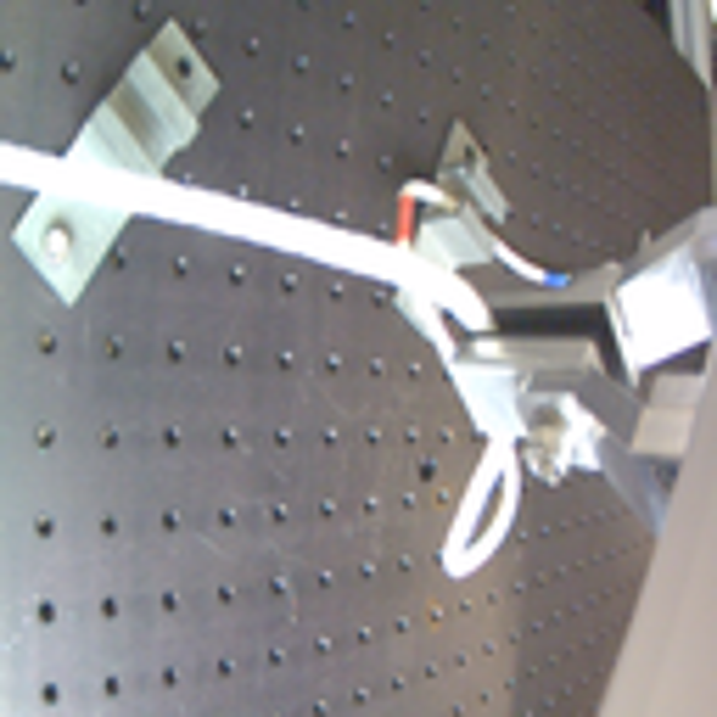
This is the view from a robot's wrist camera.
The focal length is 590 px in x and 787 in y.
<question>How long would a straight line from the point at (641, 159) to the point at (350, 691) be (millimetres)? No need to be exact.</question>
<answer>Around 390 millimetres, point to point.</answer>
<question>Which has the larger distance to the camera, the point at (277, 590) or the point at (394, 439)?</question>
<answer>Probably the point at (394, 439).</answer>
<question>Let me know how far beyond the point at (170, 624) the point at (490, 562) sits along the viewing direction. Use millimetres. No need to be exact.</question>
<answer>About 114 millimetres.</answer>
